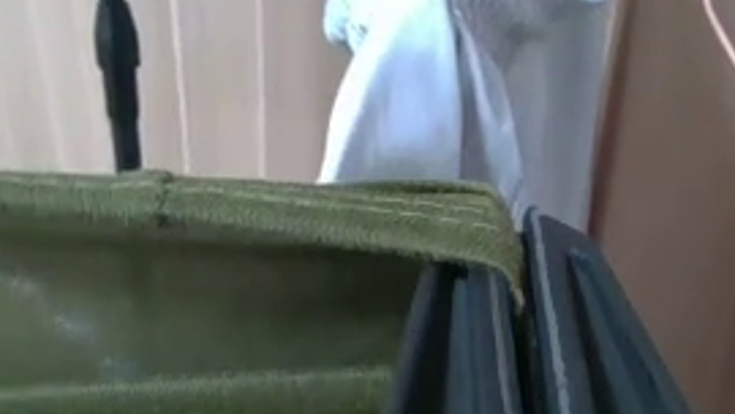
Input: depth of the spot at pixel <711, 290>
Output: About 653 mm
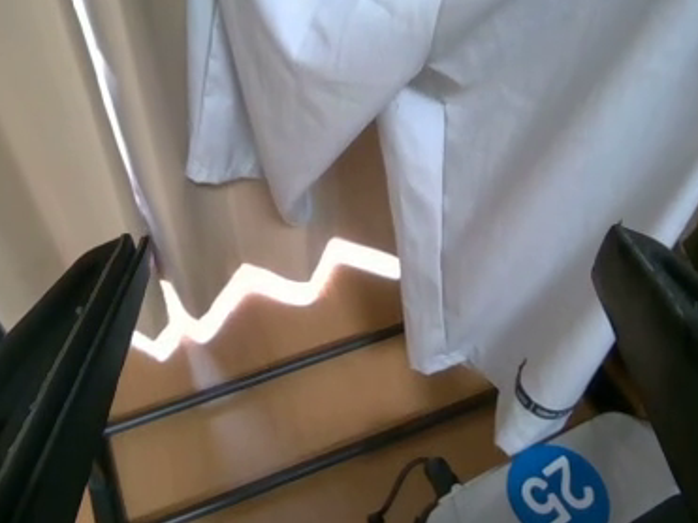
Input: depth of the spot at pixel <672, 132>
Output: About 372 mm
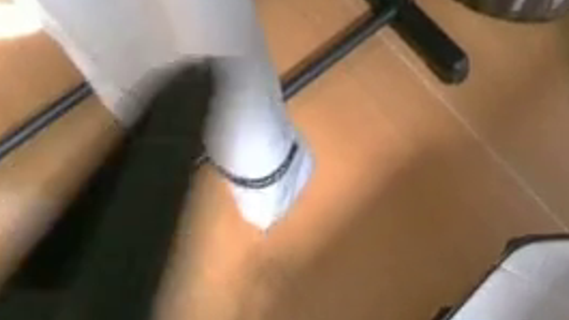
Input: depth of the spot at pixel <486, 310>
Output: About 515 mm
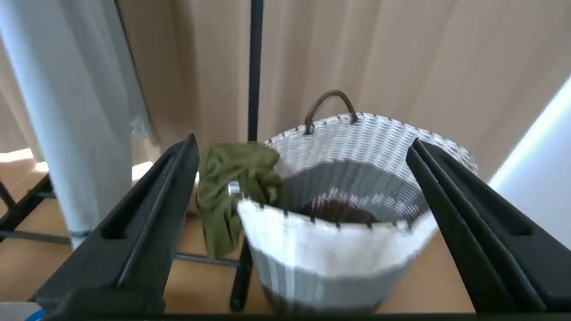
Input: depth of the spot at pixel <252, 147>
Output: About 522 mm
